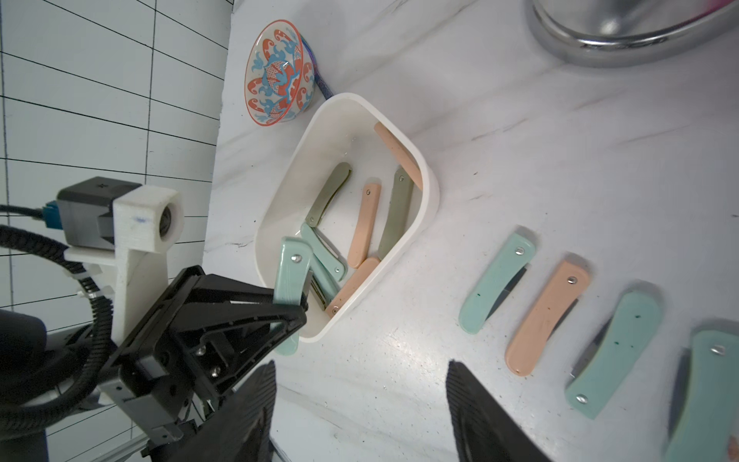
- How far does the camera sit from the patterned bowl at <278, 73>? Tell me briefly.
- 38.3 centimeters from the camera.
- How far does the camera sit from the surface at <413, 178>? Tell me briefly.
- Its depth is about 25.4 centimeters.
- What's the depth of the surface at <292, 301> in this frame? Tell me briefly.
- 18.6 centimeters, roughly.
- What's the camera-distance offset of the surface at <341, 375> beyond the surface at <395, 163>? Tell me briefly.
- Estimated 5.5 centimeters.
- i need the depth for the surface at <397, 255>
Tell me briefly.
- 23.2 centimeters.
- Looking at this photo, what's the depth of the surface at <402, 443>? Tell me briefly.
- I'd say 29.7 centimeters.
